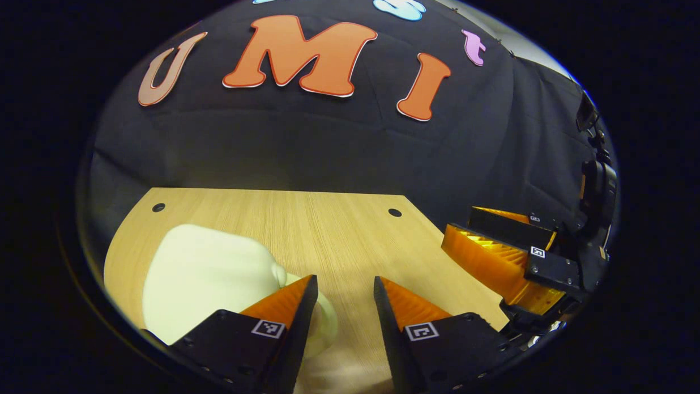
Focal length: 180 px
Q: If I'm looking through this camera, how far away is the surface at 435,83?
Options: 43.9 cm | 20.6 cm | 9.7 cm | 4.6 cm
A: 43.9 cm
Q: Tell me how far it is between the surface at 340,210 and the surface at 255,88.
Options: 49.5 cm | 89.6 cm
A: 49.5 cm
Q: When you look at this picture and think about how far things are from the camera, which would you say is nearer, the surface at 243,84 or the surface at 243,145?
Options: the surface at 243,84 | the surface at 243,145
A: the surface at 243,84
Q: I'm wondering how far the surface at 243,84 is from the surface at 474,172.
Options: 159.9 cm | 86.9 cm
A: 86.9 cm
